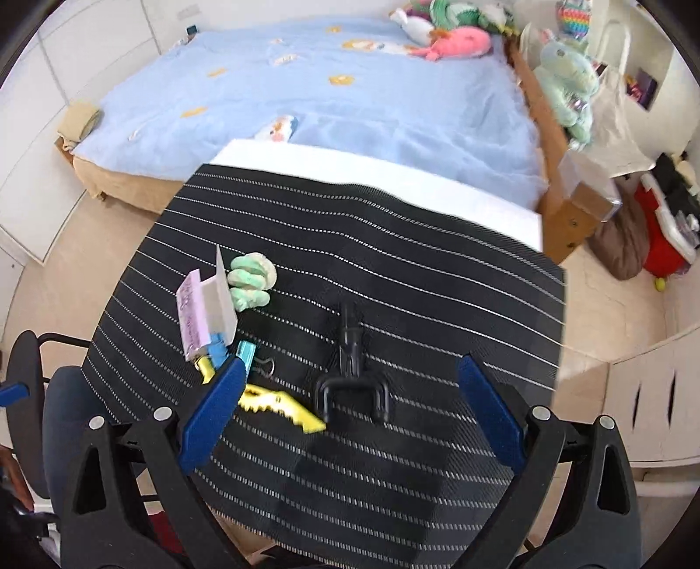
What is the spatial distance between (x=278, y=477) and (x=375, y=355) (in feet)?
0.365

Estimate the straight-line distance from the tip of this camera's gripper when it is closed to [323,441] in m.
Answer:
0.074

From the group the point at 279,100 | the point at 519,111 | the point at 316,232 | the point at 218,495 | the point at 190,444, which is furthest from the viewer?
the point at 279,100

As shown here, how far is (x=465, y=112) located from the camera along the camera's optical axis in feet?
1.375

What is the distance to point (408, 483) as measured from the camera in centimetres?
13.8

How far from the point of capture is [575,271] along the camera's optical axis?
0.709 meters

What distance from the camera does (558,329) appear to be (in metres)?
0.179

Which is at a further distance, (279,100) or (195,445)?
(279,100)

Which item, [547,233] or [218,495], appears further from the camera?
[547,233]

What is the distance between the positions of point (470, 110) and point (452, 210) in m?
0.373

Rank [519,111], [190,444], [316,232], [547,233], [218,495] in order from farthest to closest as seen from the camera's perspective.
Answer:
[519,111] > [547,233] > [316,232] > [218,495] > [190,444]

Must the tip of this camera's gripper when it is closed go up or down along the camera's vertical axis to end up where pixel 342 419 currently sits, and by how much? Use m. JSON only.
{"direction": "down", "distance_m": 0.052}

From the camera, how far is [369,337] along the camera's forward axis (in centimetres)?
18.4

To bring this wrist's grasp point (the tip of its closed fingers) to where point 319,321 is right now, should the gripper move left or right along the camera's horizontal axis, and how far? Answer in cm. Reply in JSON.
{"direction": "left", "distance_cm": 2.3}

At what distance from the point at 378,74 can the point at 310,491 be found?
2.549 ft

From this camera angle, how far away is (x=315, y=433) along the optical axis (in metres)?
0.158

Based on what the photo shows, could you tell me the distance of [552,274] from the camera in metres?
0.198

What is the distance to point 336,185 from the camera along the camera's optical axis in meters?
0.247

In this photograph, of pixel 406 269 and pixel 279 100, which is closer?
pixel 406 269

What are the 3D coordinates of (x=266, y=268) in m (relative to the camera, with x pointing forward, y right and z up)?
(0.182, -0.058, 0.011)

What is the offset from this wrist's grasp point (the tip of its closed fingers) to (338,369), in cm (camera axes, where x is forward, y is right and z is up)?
(4.1, -0.8, -1.9)

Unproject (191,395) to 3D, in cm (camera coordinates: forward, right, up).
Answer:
(7.6, -5.5, -3.9)

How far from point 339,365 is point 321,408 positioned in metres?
0.031

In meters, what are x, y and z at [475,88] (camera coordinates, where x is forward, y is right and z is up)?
(0.468, 0.302, 0.471)

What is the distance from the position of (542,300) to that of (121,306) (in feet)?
1.325

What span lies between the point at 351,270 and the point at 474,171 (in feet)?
0.681

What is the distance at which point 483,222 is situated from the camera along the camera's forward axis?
0.727 feet
